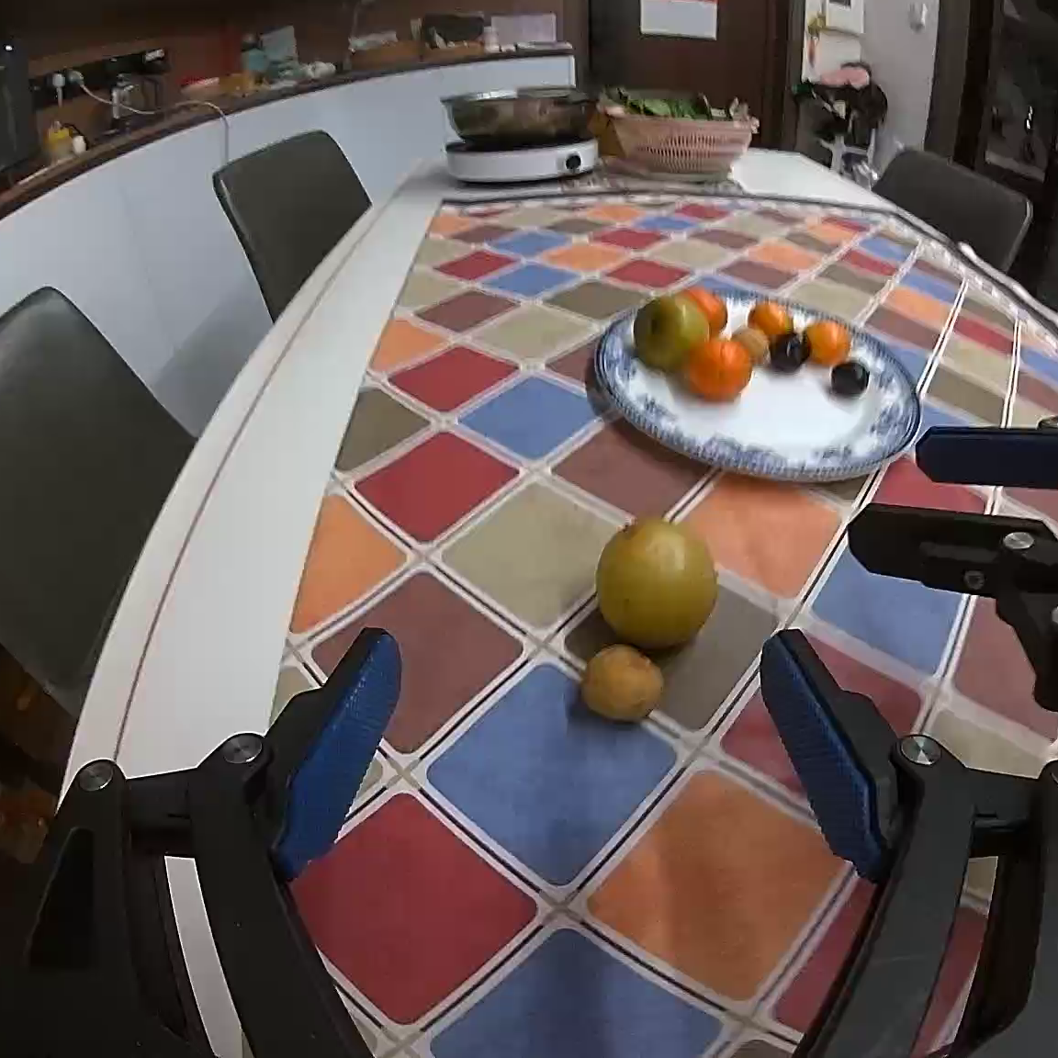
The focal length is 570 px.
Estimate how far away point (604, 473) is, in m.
0.295
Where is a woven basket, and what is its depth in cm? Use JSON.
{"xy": [656, 143], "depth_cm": 72.3}
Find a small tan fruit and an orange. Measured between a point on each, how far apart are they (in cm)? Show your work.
Small tan fruit: pixel (624, 682), depth ~ 18.5 cm
Orange: pixel (716, 371), depth ~ 31.9 cm
Difference in the image plane ~ 14.9 cm
Depth difference = 31.9 - 18.5 = 13.4 cm
Straight-line distance = sqrt(difference in the image plane**2 + depth difference**2) = sqrt(14.9**2 + 13.4**2) = 20.0 cm
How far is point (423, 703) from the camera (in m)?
0.202
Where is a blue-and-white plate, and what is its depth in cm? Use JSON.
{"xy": [788, 430], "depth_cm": 31.4}
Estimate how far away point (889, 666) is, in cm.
20.5
